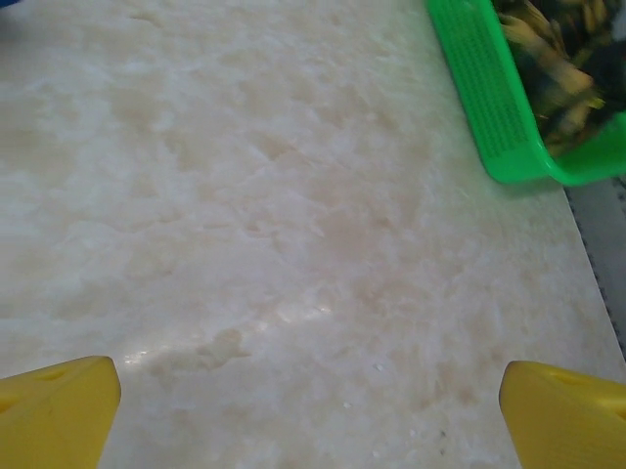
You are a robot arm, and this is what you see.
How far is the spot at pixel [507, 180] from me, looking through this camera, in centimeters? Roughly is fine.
Roughly 51 cm from the viewpoint.

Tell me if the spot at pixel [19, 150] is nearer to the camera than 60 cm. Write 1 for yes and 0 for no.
1

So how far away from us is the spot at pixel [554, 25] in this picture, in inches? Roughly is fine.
Roughly 19 in.

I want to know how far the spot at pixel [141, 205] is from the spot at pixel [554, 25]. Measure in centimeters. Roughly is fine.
54 cm

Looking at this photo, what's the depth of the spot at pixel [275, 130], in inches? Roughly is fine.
Somewhere near 15 in.

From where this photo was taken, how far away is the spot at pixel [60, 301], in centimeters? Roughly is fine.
It's roughly 27 cm from the lens.

